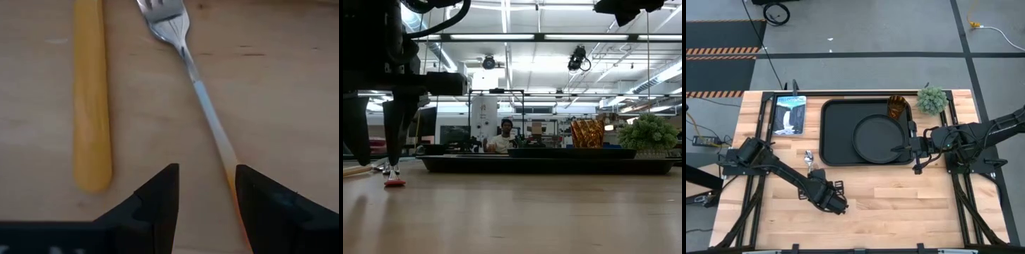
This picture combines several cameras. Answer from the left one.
Operator: Sideways, where's the fork at pixel column 194, row 81 compared to the fingertips? (Unit: centimeters)
Robot: 0.7 cm to the left
Operator: As viewed from the wrist camera, by how much is the fork at pixel column 194, row 81 above or below the gripper's line? (Unit: centimeters)
Robot: 4.0 cm up
Operator: Tell me how much farther the gripper must advance to line up with the fork at pixel column 194, row 81. (Unit: centimeters)
Robot: 2.5 cm
